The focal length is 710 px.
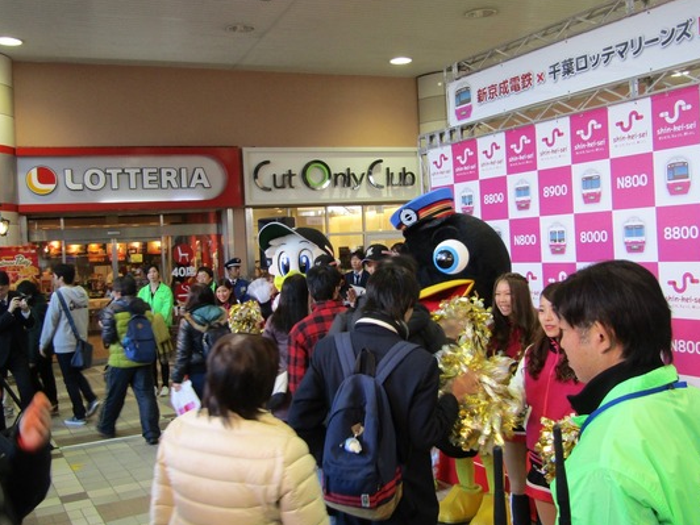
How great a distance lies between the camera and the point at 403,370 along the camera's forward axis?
2.68m

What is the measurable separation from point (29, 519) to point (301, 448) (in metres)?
3.76

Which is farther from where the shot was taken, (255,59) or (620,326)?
(255,59)

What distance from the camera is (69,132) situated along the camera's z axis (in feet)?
37.9

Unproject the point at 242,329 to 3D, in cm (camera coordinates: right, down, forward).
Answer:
(-90, 56, 595)

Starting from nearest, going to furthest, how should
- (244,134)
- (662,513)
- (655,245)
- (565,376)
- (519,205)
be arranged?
(662,513), (565,376), (655,245), (519,205), (244,134)

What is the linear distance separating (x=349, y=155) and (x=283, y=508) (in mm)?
11582

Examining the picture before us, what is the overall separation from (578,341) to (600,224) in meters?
3.40

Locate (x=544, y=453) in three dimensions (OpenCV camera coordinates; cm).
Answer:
(69, 68, 256)

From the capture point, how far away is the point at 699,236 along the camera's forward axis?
13.3 feet

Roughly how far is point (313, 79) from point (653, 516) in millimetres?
12615

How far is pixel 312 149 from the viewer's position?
513 inches

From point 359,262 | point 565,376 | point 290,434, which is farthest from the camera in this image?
point 359,262

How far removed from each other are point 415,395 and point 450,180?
3636 millimetres

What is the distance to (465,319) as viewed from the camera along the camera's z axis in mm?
4090

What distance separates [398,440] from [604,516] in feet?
4.97

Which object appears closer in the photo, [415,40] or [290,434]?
[290,434]

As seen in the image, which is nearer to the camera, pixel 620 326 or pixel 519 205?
pixel 620 326

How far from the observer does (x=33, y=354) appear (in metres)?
7.73

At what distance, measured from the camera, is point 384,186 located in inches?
535

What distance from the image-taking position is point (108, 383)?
691cm

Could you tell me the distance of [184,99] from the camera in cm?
1234

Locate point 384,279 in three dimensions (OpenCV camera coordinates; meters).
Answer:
(0.14, 0.07, 2.92)
